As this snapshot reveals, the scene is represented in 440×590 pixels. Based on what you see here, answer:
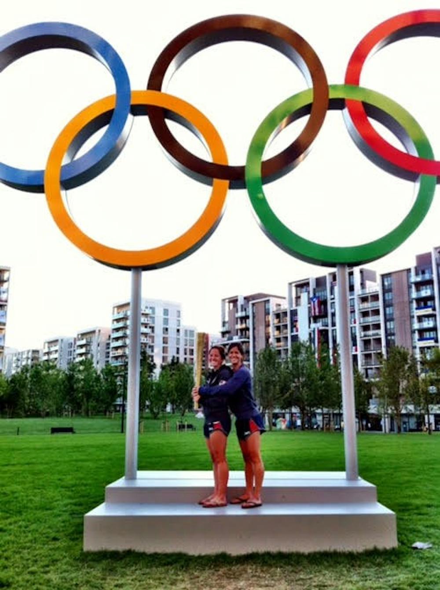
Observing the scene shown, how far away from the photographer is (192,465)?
45.1 ft

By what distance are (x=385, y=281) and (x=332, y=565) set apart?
64685 mm

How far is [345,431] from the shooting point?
725cm

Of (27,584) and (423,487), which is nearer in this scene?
(27,584)

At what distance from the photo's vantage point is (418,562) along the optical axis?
568cm

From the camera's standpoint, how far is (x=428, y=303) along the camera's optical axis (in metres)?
63.0

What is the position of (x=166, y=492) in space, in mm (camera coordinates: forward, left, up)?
(6488, 650, -2423)

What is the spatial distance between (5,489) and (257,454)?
586cm

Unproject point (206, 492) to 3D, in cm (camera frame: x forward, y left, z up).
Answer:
(647, 17, -241)

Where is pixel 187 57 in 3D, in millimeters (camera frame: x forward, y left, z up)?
(8250, 504, 3698)

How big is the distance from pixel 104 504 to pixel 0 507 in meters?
2.85

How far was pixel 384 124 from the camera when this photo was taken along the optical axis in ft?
26.6

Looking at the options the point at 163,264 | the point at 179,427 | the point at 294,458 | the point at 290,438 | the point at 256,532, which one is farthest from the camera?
the point at 179,427

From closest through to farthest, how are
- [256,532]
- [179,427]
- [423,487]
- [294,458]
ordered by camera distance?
1. [256,532]
2. [423,487]
3. [294,458]
4. [179,427]

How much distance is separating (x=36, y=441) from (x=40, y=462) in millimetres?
8684

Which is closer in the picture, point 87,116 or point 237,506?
point 237,506

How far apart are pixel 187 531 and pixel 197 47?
6.80m

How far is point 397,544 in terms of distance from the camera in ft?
19.7

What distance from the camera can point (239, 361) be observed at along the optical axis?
652 centimetres

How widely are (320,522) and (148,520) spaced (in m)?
1.92

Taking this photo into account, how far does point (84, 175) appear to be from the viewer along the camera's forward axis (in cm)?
767

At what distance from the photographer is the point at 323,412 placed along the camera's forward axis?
5000 centimetres

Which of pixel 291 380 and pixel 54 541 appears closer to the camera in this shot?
pixel 54 541
